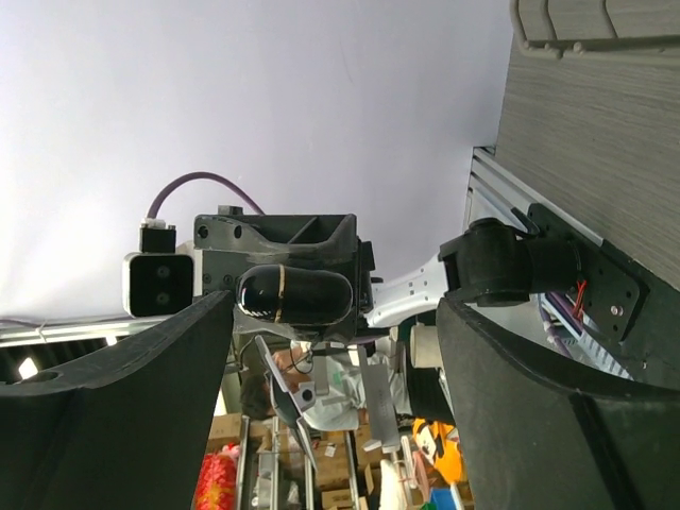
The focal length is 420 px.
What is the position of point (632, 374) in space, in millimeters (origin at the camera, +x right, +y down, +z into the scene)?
(274, 113, 387)

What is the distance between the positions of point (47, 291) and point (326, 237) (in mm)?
747

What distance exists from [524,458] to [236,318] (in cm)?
17.7

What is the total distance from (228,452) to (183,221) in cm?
339.6

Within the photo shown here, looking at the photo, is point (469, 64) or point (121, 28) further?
point (469, 64)

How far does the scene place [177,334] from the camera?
0.101m

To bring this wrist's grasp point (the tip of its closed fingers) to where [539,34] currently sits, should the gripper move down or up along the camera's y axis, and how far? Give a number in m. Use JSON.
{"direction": "up", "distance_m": 0.155}

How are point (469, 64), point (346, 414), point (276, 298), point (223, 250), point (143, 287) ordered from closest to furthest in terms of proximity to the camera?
point (276, 298) → point (223, 250) → point (143, 287) → point (469, 64) → point (346, 414)

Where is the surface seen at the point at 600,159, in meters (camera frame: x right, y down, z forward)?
(0.260, -0.095, 0.413)

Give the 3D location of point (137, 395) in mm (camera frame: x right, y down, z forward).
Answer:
(-40, 27, 80)

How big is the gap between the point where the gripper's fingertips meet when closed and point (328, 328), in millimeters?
33

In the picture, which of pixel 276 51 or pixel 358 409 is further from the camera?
pixel 358 409

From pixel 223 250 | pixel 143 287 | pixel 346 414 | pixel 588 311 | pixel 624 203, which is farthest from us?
pixel 346 414

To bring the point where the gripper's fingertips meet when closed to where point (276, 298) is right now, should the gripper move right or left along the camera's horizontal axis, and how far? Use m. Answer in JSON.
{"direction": "left", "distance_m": 0.020}

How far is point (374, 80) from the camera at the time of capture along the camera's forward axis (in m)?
0.638

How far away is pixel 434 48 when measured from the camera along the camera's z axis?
62.4 centimetres

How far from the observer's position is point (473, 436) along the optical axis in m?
0.108

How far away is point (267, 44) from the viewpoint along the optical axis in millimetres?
596

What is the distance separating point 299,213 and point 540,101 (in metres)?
0.410

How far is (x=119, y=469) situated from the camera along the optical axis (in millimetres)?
74

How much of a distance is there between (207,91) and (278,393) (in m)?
0.500

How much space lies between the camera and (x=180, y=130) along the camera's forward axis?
2.103 ft

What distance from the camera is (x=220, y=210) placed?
0.865ft

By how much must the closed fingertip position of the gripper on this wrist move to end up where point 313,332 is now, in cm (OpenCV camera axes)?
(-0.8, 1.3, 1.7)

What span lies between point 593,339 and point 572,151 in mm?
205

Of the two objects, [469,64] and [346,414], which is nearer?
[469,64]

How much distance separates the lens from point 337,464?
347.5cm
